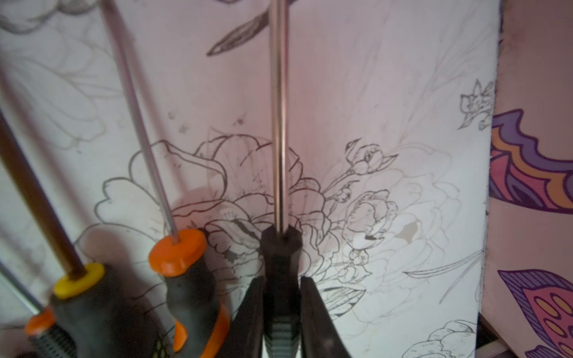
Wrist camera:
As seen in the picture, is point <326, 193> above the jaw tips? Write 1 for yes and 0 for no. 1
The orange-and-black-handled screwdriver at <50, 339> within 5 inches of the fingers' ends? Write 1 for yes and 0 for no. 1
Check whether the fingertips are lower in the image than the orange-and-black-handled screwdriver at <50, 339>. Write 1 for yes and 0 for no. 0
